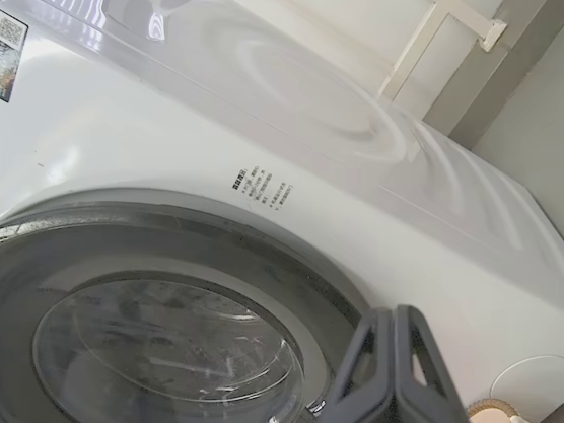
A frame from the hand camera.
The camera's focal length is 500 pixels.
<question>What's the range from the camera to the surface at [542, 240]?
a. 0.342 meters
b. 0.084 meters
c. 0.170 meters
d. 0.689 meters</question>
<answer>d</answer>
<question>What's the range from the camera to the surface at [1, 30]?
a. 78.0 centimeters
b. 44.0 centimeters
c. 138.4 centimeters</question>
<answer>b</answer>
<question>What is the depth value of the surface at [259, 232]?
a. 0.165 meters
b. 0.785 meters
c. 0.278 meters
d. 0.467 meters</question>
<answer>d</answer>
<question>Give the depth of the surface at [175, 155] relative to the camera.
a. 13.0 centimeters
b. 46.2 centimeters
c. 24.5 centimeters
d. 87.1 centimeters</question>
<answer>b</answer>
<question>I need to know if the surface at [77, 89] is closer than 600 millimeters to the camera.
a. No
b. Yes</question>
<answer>b</answer>
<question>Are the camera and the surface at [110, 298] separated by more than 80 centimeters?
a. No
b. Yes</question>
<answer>a</answer>
